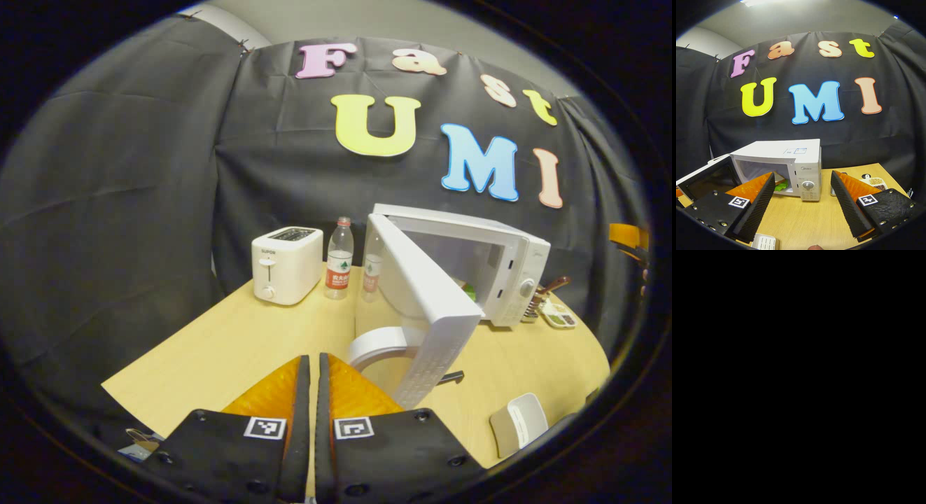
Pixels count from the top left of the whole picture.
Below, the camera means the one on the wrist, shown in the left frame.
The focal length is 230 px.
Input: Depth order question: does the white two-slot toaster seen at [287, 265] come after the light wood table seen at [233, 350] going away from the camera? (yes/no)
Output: yes
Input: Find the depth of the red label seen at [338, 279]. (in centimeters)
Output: 59 cm from the camera.
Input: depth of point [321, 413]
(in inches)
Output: The depth is 3 in.
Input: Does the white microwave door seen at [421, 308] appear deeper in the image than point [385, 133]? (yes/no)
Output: no
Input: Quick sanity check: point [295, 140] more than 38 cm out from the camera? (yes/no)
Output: yes
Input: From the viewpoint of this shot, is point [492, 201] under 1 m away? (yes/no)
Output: yes
